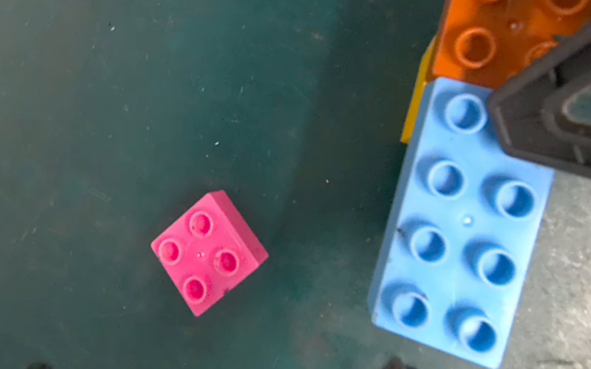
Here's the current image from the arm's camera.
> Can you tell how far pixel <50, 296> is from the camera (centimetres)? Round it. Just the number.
21
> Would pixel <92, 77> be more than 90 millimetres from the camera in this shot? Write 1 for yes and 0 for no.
1
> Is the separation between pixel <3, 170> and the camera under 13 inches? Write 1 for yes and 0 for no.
1
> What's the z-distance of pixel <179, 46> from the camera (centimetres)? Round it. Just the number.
19
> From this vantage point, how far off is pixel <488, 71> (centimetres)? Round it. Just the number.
13
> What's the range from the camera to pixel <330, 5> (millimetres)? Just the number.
185
